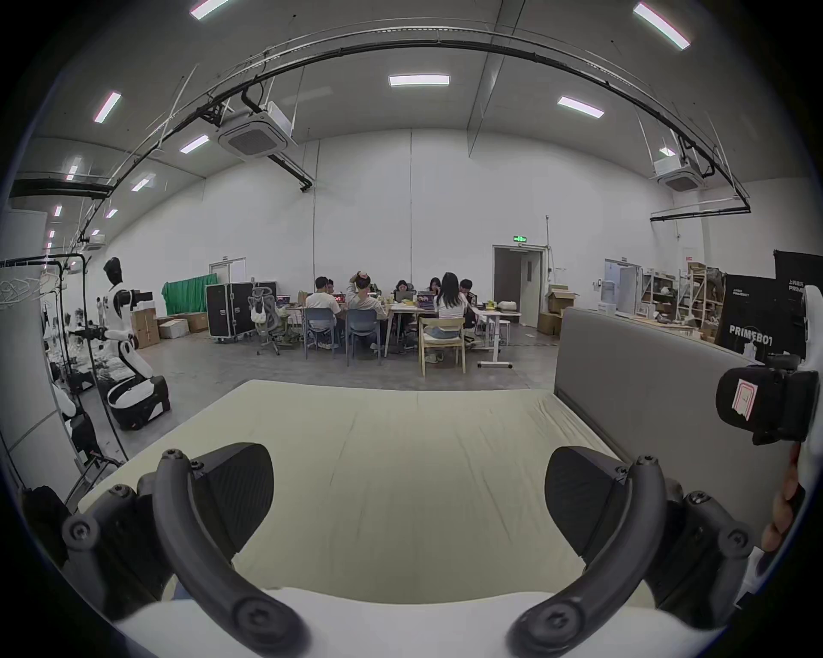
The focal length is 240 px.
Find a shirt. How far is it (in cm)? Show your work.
Location: (370, 302)
Endpoints: (347, 293), (386, 318)
Size in the image = √((386 - 347)² + (318 - 293)²) = 46 px
Actual size ≈ 61.9 cm
Depth = focal length × actual size / size in the image = 240 × 61.9 / 46 = 323.0 cm
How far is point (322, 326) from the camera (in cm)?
356.6
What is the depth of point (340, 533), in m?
0.472
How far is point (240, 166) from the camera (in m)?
5.430
